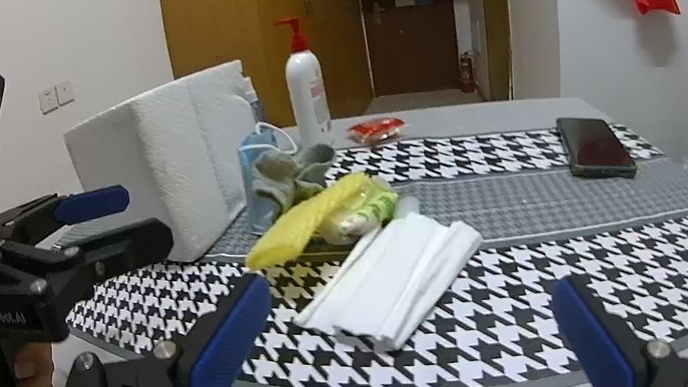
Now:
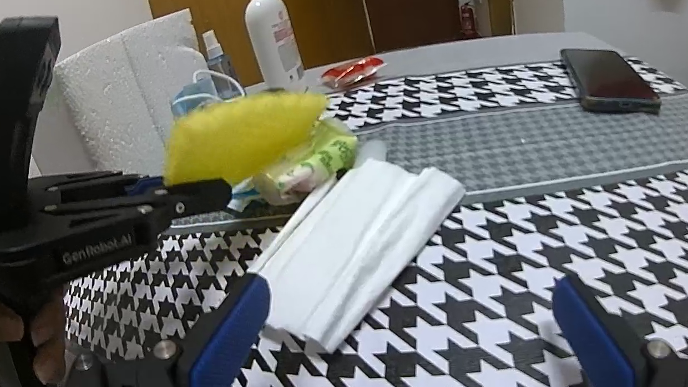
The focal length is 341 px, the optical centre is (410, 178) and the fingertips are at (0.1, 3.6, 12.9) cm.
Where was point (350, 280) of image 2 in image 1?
[410, 299]
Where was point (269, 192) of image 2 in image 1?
[332, 234]
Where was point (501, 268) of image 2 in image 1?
[511, 293]
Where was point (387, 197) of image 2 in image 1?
[428, 242]
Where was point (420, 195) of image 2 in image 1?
[453, 242]
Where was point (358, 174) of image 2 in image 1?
[404, 224]
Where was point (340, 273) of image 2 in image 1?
[400, 295]
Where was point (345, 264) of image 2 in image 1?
[403, 288]
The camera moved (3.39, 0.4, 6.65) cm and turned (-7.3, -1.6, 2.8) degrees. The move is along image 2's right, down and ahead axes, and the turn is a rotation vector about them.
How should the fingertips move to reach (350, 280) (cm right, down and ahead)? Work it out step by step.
Same point in image 1: (410, 299)
Lens distortion: small
Corrected for the turn = (410, 299) rotated by (7.3, 1.6, -2.8) degrees = (424, 252)
Shift in x = 424 - 350 = 74 px
Pixels from centre = 424 - 410 = 14 px
Depth = (focal length * move right - pixels from centre * move ahead) / shift = (341 * 3.39 - 14 * 6.65) / 74 = (1155.99 - 93.1) / 74 = 1062.89 / 74 = 14.4 cm
Right of the camera ≈ -2.7 cm
Down from the camera ≈ 4.5 cm
From the fingertips = (right, down, depth) - fingertips = (-2.7, 4.5, 14.4) - (0.1, 3.6, 12.9) = (-2.8, 0.9, 1.5) cm
Would the fingertips close on that exact spot? maybe
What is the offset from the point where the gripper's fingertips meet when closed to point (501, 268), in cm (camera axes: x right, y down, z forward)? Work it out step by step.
Same point in image 1: (511, 293)
Lens distortion: too large to triangulate
Depth by eye ≈ 14.9 cm
Right of the camera ≈ 4.2 cm
Down from the camera ≈ 4.1 cm
From the fingertips = (right, down, depth) - fingertips = (4.2, 4.1, 14.9) - (0.1, 3.6, 12.9) = (4.1, 0.5, 2.0) cm
Would the fingertips close on that exact spot? no
